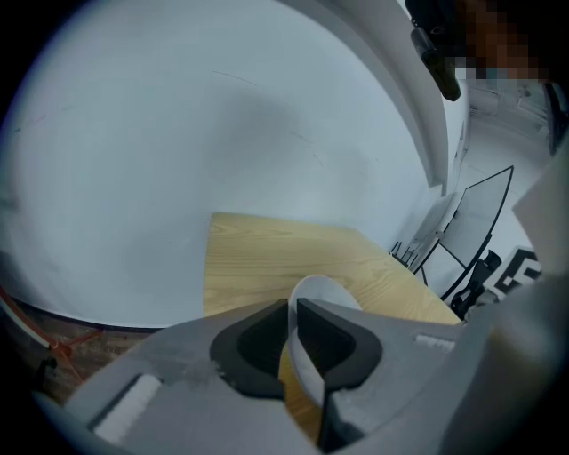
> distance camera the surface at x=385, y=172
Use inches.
Around 18.0 inches
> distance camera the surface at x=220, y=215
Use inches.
Around 11.6 inches
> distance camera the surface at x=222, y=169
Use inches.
Around 10.1 inches
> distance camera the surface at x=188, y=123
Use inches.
Around 7.1 inches
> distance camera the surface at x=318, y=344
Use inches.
Around 2.9 inches
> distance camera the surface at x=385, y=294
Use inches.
Around 9.2 inches
